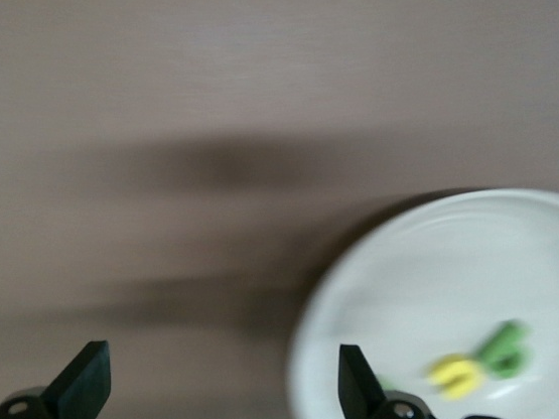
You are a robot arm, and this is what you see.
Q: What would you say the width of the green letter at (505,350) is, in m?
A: roughly 0.033 meters
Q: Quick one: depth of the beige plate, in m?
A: roughly 0.220 meters
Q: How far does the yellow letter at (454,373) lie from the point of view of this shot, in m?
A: roughly 0.225 meters
